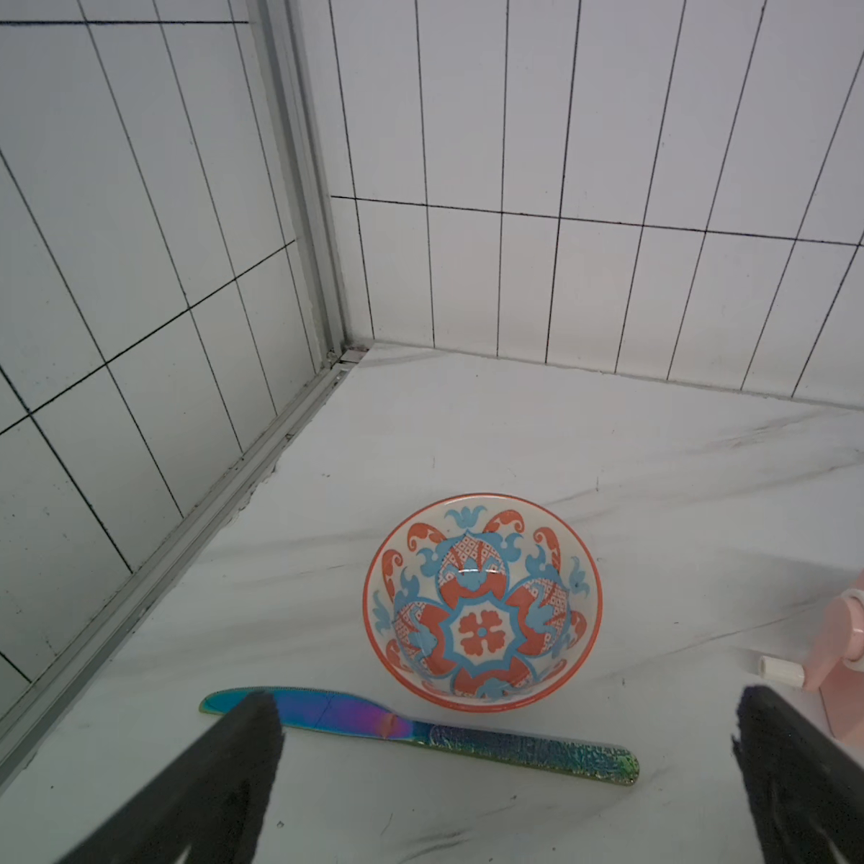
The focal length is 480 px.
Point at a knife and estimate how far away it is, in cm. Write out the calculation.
Location: (447, 735)
Opposite edges: (213, 692), (638, 765)
Apparent size = sqrt((638 - 213)**2 + (765 - 692)**2) = 431 px
Real size ~ 21.8 cm
Distance = focal length * real size / apparent size = 480 * 21.8 / 431 = 24.3 cm
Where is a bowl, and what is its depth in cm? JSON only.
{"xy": [484, 598], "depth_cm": 27.7}
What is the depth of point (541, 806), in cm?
22.1
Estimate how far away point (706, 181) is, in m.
0.410
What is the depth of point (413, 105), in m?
0.433
